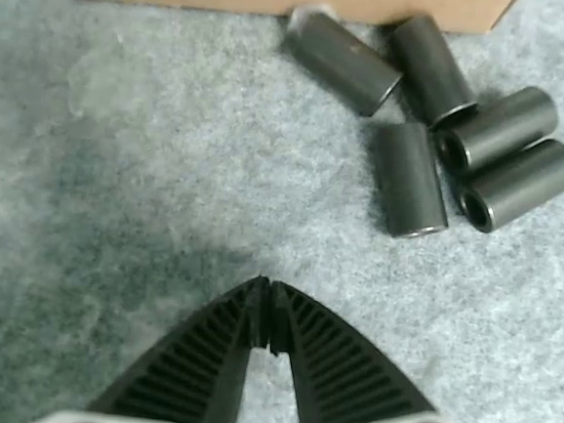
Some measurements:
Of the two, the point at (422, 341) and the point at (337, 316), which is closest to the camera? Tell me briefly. The point at (337, 316), it seems.
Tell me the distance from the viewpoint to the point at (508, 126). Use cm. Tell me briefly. 13.4 cm, roughly.
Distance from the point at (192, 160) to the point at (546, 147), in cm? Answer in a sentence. I'd say 11.3 cm.
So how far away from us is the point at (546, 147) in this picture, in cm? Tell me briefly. Looks like 13.6 cm.
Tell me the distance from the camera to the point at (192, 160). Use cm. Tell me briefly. Estimated at 14.6 cm.
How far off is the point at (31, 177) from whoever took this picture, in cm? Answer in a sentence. It's about 14.4 cm away.
